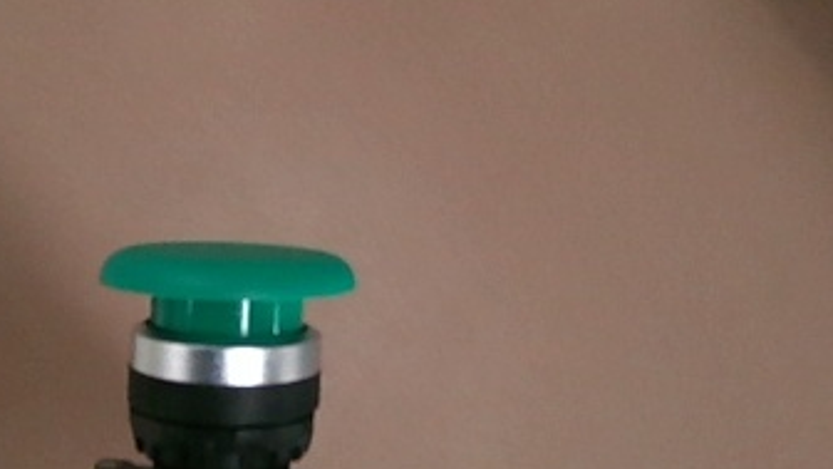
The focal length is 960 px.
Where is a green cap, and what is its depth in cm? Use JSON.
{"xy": [219, 294], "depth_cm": 13.7}
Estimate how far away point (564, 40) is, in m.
0.437
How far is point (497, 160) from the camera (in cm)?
43.2
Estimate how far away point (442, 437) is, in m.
0.427
